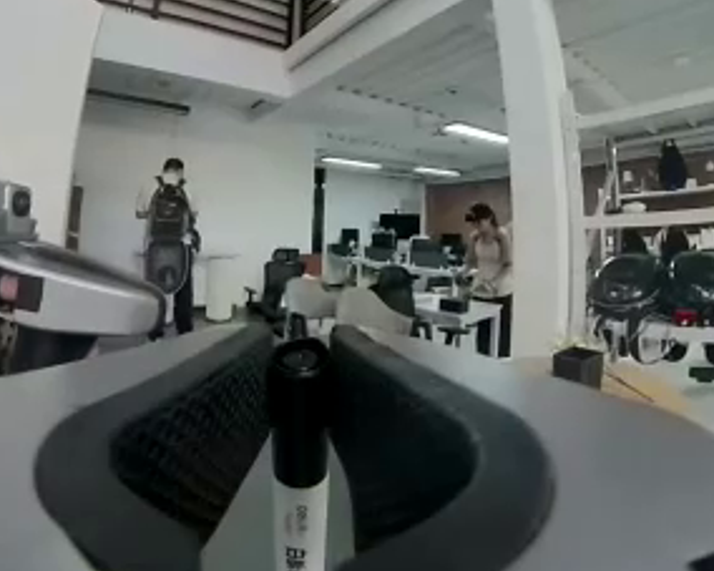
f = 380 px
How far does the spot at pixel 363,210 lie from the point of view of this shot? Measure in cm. Maybe 567 cm.
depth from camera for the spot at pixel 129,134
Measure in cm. Around 344 cm.
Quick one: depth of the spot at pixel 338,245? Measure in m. It's roughly 5.49 m from the lens.
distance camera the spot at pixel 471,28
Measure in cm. The depth is 232 cm.
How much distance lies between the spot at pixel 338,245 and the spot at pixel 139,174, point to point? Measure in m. Roughly 2.87 m.
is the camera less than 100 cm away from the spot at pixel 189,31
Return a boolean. False
